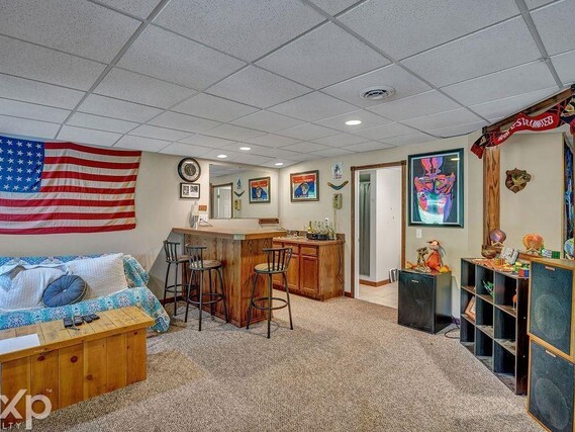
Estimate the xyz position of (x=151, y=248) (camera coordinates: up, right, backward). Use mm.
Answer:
(-489, -2060, -4887)

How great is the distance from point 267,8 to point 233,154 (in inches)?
144

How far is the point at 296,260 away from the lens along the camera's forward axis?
5240 mm

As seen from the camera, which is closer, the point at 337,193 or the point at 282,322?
the point at 282,322

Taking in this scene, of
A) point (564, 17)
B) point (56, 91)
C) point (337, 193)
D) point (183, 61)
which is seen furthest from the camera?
point (337, 193)

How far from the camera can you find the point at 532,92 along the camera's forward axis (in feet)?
7.93

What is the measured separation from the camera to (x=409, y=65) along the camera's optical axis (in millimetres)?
2011

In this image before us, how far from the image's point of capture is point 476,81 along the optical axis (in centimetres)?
223

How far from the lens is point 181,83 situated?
7.60 feet

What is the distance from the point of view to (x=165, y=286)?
476cm

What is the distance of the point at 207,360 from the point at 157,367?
436 millimetres

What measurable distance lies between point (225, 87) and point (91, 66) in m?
0.85

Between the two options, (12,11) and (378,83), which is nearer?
(12,11)

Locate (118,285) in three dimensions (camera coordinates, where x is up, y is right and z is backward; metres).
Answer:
(-0.81, -1.96, -3.77)

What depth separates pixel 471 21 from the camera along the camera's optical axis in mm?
1541

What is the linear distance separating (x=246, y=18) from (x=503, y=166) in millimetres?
3231

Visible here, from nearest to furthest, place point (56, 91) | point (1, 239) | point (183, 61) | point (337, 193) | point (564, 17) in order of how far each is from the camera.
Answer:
point (564, 17)
point (183, 61)
point (56, 91)
point (1, 239)
point (337, 193)

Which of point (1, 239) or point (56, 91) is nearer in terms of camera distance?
point (56, 91)

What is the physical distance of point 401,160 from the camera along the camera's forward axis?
4.48 m

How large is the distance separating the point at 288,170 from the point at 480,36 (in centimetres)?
472

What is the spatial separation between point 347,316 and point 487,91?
301 cm

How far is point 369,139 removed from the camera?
13.3 ft

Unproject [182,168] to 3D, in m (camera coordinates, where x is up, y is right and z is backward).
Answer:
(0.76, -1.67, -5.14)
